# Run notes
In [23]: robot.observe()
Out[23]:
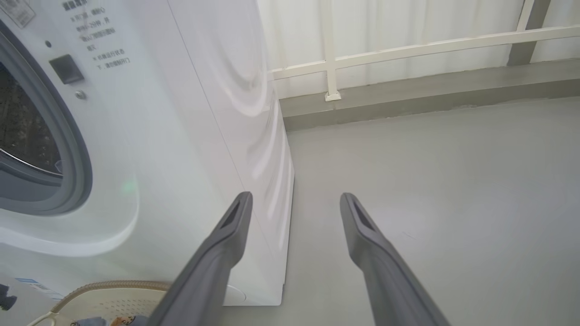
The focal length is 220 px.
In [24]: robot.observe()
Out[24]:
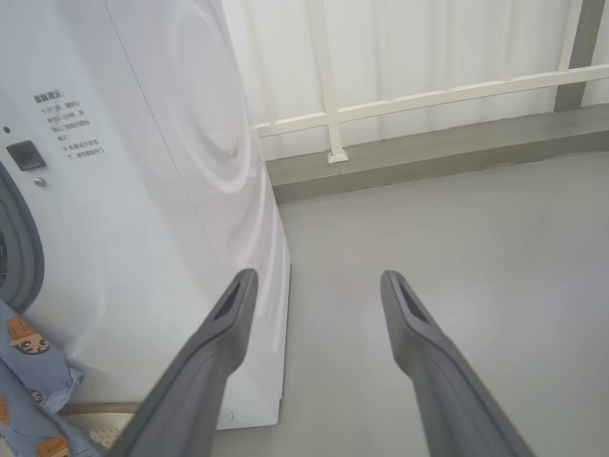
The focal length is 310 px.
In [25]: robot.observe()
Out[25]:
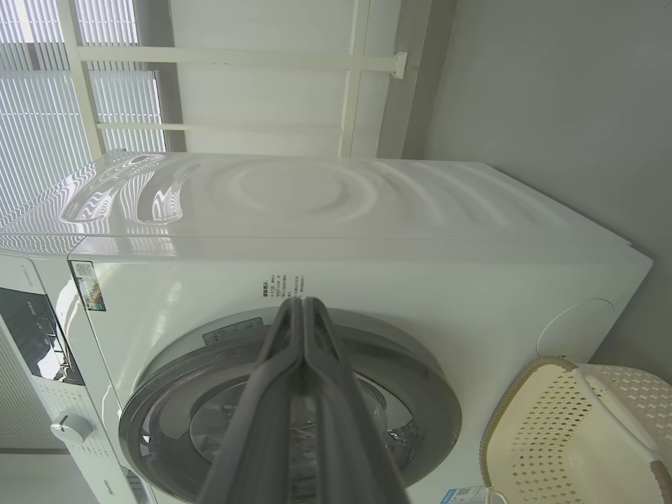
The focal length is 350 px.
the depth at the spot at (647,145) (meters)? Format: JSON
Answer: {"value_m": 0.498}
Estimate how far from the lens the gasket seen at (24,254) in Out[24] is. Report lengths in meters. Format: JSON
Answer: {"value_m": 0.303}
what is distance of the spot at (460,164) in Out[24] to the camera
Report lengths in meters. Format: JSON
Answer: {"value_m": 1.064}
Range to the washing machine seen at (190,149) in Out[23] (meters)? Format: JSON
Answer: {"value_m": 0.211}
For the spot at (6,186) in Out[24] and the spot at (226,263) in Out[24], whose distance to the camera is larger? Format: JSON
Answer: {"value": "spot at (226,263) in Out[24]"}
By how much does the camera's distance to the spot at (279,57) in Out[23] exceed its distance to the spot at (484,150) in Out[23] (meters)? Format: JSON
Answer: {"value_m": 0.331}
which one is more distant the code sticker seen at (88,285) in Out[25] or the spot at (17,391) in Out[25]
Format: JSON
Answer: {"value": "spot at (17,391) in Out[25]"}
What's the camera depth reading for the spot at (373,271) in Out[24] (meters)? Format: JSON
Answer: {"value_m": 0.757}
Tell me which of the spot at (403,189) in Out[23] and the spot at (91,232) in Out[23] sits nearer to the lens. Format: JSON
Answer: {"value": "spot at (91,232) in Out[23]"}
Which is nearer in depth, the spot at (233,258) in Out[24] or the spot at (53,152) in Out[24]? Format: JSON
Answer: {"value": "spot at (53,152) in Out[24]"}
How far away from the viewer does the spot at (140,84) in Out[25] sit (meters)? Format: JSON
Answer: {"value_m": 1.105}
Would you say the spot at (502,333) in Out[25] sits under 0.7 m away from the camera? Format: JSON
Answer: {"value": true}
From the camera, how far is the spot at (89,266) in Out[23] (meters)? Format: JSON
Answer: {"value_m": 0.380}
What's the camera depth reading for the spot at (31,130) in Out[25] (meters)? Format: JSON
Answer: {"value_m": 1.138}
